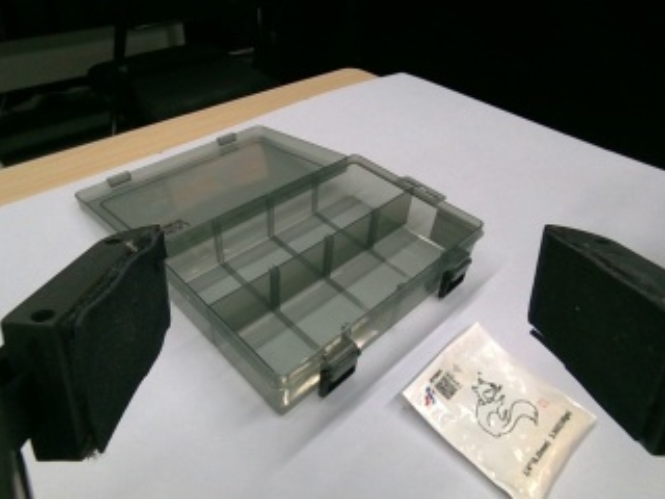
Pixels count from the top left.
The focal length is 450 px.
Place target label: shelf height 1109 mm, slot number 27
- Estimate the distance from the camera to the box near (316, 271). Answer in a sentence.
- The depth is 321 mm.
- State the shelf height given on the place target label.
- The shelf height is 1109 mm.
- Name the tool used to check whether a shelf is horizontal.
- A spirit level.
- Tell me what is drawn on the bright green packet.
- The packet is white rather than green, and it has a black line drawing of a bushy-tailed animal on it.
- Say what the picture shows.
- The picture shows a robot gripper's two black fingers near an open transparent compartment case and a small printed white packet.
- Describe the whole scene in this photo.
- An open, see-through grey plastic case with empty compartments sits on a white surface, with a small white printed packet in front of it. Two black gripper fingers reach in from the left and right edges. The background is mostly dark, with a strip of light wood visible behind the white surface.
